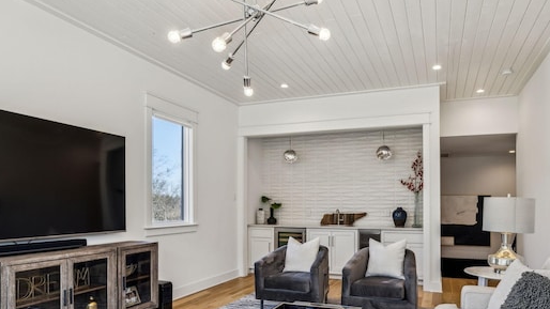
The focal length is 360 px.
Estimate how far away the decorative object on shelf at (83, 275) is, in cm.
299.2
